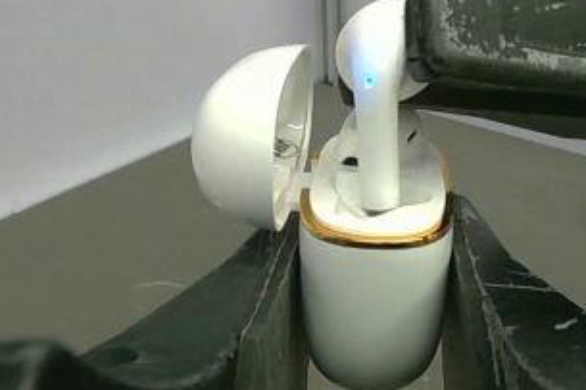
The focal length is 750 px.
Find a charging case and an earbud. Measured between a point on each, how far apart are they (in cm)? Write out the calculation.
Charging case: pixel (375, 269), depth ≈ 10.1 cm
Earbud: pixel (371, 64), depth ≈ 10.4 cm
Gap across the image ≈ 2.8 cm
Depth gap = 10.4 - 10.1 = 0.3 cm
Straight-line distance = √(gap across the image² + depth gap²) = √(2.8² + 0.3²) = 2.8 cm
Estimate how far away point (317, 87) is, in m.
1.037
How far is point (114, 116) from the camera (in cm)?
82.0
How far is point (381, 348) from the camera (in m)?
0.105
